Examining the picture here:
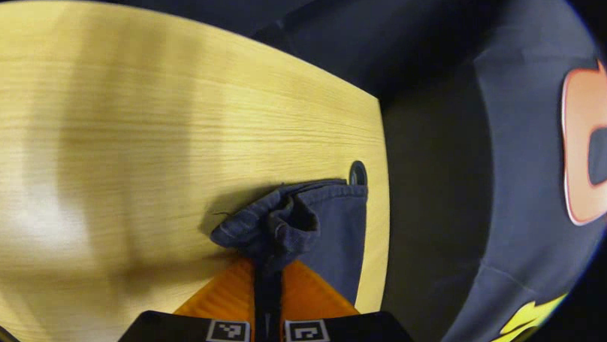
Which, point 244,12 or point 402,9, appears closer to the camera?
point 402,9

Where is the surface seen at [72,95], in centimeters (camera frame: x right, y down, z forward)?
(-14.2, -5.2, 9.0)

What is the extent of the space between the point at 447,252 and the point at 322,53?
492 mm

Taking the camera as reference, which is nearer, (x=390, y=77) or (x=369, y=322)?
(x=369, y=322)

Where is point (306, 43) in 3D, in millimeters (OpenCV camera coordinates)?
(14, -313, 458)

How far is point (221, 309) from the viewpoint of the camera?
83mm

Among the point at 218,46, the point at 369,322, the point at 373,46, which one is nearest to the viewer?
the point at 369,322

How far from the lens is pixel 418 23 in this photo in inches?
11.91

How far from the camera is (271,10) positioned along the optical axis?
0.41m

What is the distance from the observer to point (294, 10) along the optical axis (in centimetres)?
41.1

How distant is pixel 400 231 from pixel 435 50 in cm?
35.2

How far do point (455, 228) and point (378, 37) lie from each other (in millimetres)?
391

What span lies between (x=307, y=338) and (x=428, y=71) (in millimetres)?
407

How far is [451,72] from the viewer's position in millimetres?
290

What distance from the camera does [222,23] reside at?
400 mm

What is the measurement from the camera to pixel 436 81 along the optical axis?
314mm

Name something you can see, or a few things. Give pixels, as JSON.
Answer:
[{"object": "dark blue jeans", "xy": [298, 227]}, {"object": "wooden table", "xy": [109, 133]}]

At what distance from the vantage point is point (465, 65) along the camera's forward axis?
268 mm
